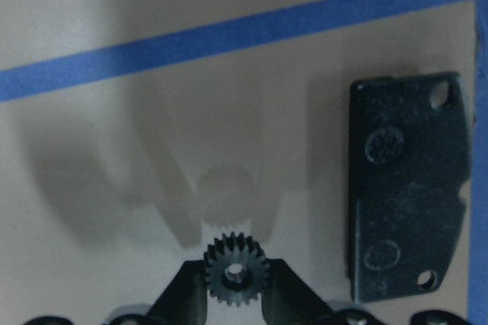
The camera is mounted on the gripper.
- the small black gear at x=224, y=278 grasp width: 2.1 cm
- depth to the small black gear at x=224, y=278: 14.9 cm
